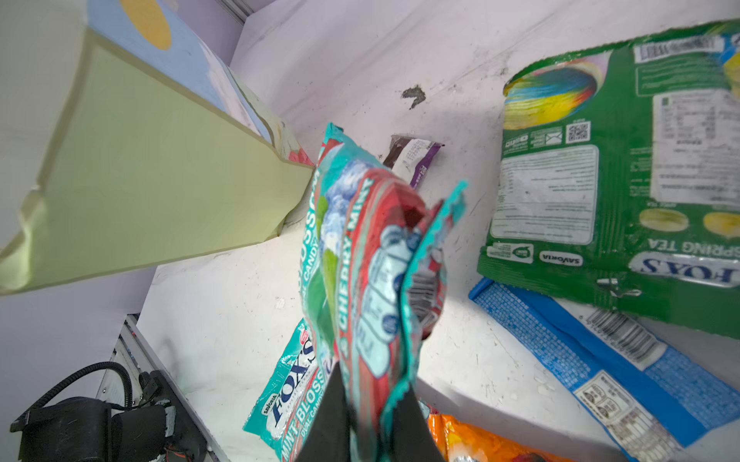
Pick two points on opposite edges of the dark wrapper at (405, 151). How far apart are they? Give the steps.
True size ≈ 4.3 cm
Endpoints: (390, 143), (429, 166)
Size in pixels = √((429 − 390)² + (166 − 143)²) = 45 px
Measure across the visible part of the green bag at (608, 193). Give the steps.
True size ≈ 16.3 cm
Endpoints: (608, 44), (608, 309)
Size in pixels = 309 − 44 = 265 px
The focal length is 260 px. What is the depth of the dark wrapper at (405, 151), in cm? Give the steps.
Distance = focal length × true size ÷ size in pixels = 260 × 4.3 ÷ 45 = 24.8 cm
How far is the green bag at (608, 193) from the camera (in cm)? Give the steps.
Distance = focal length × true size ÷ size in pixels = 260 × 16.3 ÷ 265 = 16.0 cm
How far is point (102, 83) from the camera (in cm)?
9.5
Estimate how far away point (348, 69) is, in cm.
36.5
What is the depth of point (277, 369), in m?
0.265
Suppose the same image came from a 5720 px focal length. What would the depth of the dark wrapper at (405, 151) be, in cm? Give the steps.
Distance = focal length × true size ÷ size in pixels = 5720 × 4.3 ÷ 45 = 546.6 cm
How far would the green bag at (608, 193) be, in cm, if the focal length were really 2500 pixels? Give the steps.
Distance = focal length × true size ÷ size in pixels = 2500 × 16.3 ÷ 265 = 153.8 cm
